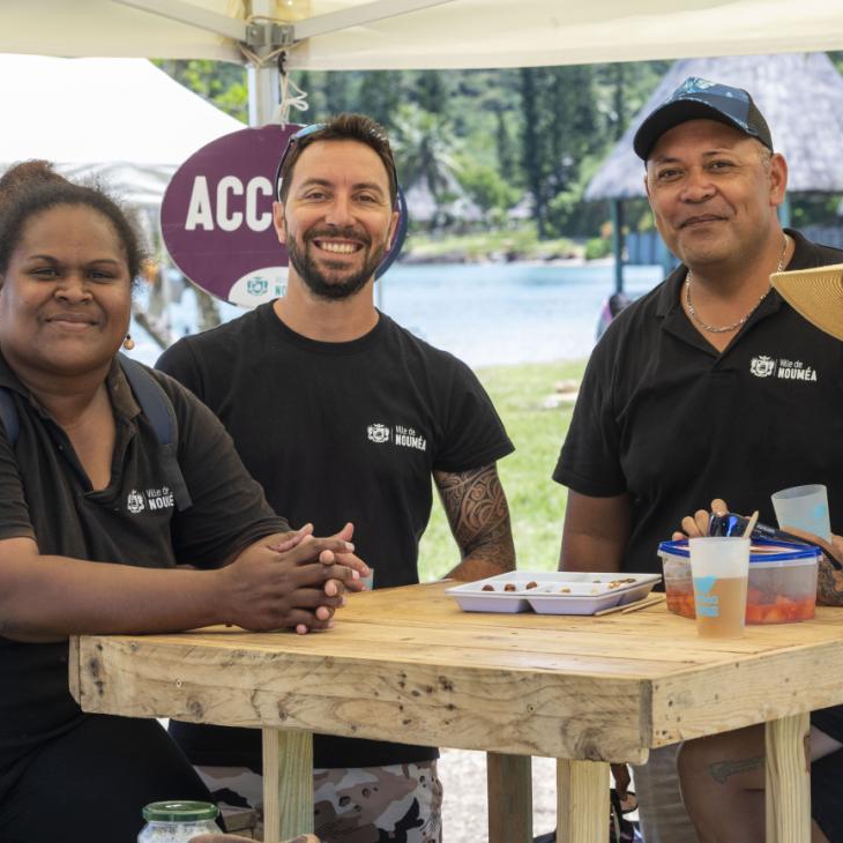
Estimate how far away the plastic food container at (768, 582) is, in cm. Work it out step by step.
Endpoints: (662, 579), (816, 587)
Physical size: about 27.2 cm
Size in the image = sqrt((816 - 662)^2 + (587 - 579)^2) = 154 px
Focal length: about 1620 px
Distance = focal length * physical size / size in the image = 1620 * 27.2 / 154 = 286.1 cm
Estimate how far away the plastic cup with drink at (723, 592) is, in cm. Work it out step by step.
Endpoints: (719, 537), (719, 637)
Physical size: about 16.3 cm
Size in the image = 637 - 537 = 100 px
Distance = focal length * physical size / size in the image = 1620 * 16.3 / 100 = 264.1 cm
